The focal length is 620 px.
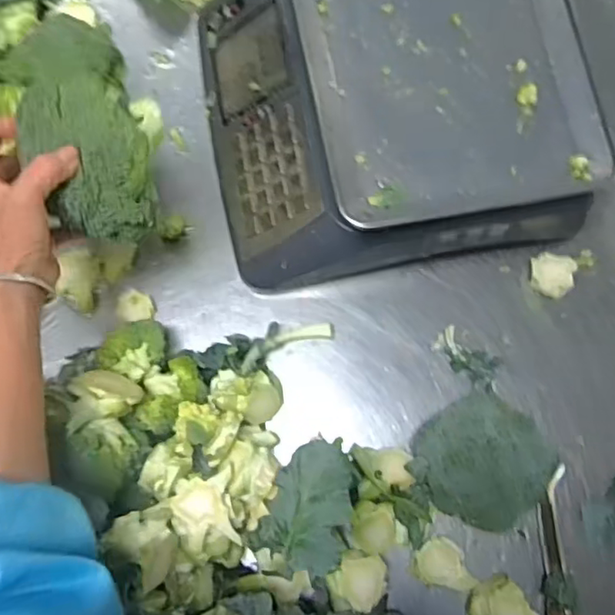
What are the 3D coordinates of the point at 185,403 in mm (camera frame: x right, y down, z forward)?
(-105, 84, 527)

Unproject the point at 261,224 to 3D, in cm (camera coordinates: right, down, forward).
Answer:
(-4.3, -7.6, 58.8)

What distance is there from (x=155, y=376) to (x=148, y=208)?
6.11 inches

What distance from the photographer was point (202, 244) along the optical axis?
24.98 inches

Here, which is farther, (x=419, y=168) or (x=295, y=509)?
(x=419, y=168)

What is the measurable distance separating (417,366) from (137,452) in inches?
10.70

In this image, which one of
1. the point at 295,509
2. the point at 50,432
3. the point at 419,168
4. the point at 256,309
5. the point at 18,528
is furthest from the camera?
the point at 256,309

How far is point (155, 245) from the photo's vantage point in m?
0.633

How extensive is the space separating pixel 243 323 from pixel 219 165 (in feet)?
0.533

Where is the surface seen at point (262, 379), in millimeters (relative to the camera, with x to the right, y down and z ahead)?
(-41, 67, 555)

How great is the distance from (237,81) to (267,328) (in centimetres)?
24.8

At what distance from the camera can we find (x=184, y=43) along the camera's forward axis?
689mm

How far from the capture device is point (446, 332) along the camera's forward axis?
599 millimetres

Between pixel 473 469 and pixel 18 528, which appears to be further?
pixel 473 469

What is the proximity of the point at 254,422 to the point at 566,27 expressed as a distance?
0.440 m

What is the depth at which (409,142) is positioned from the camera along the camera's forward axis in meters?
0.545

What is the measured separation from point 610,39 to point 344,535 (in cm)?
60.3

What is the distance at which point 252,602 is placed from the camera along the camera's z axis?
0.451 metres

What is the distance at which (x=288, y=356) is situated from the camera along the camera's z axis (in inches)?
23.93

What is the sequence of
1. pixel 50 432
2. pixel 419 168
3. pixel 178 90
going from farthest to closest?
pixel 178 90 → pixel 419 168 → pixel 50 432

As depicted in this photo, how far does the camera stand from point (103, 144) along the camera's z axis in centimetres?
44.9

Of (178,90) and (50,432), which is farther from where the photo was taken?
(178,90)

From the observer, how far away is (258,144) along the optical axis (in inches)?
23.71
